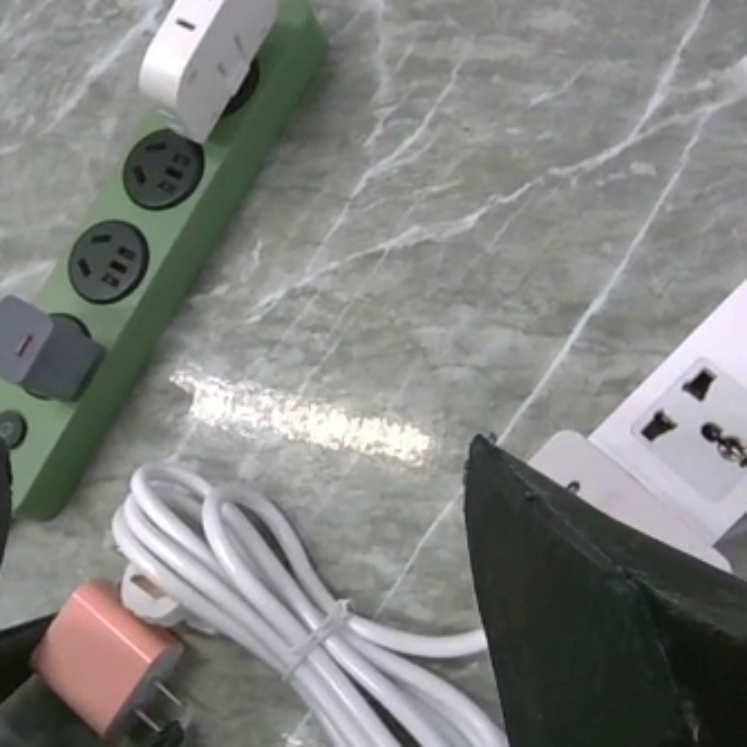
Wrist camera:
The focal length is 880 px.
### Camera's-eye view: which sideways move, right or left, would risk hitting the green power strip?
Left.

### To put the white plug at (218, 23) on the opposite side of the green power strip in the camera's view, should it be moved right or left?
Left.

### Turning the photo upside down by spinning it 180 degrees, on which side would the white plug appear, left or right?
Right.

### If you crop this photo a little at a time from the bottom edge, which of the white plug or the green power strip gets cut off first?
The green power strip.

